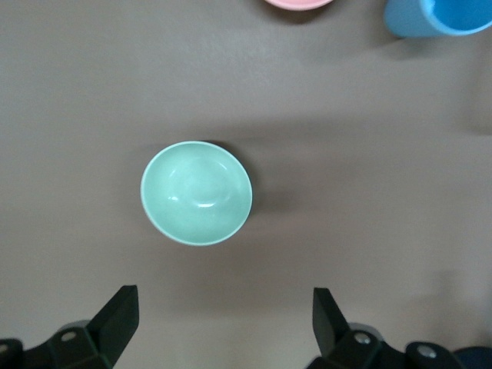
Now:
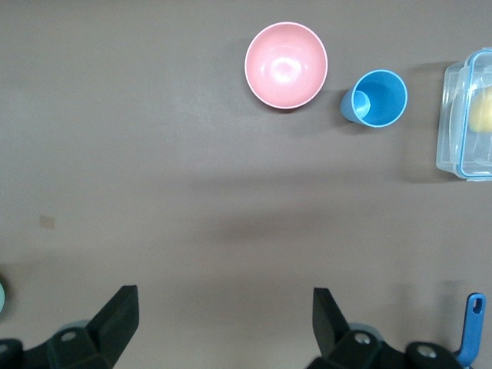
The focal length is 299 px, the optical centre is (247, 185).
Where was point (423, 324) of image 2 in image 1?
[464, 317]
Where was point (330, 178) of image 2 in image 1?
[361, 127]
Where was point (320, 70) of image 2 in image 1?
out of view
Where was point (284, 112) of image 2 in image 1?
[294, 22]
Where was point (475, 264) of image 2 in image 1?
out of view
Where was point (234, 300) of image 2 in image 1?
[223, 288]
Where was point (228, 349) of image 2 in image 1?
[218, 343]
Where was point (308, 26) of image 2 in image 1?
out of view
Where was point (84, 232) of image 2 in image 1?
[15, 203]
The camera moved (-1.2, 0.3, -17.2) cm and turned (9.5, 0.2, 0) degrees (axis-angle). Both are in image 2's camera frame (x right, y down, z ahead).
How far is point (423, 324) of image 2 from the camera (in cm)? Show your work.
Match in image 1: (464, 317)
Lens distortion: small
Corrected for the turn = (464, 317) rotated by (-9.5, -0.2, 0) degrees = (483, 381)
Shift in x = 483 − 423 = 60 px
Pixels from centre = 483 − 247 = 236 px
Depth = (focal length × move right − pixels from centre × move ahead) / shift = (299 × (-1.2) − 236 × (-17.2)) / 60 = (-358.8 − (-4059.2)) / 60 = 3700.4 / 60 = 61.7 cm
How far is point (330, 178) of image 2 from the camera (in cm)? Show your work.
Match in image 1: (361, 127)
Lens distortion: small
Corrected for the turn = (361, 127) rotated by (-9.5, -0.2, 0) degrees = (358, 177)
Shift in x = 358 − 330 = 28 px
Pixels from centre = 358 − 247 = 111 px
Depth = (focal length × move right − pixels from centre × move ahead) / shift = (299 × (-1.2) − 111 × (-17.2)) / 28 = (-358.8 − (-1909.2)) / 28 = 1550.4 / 28 = 55.4 cm
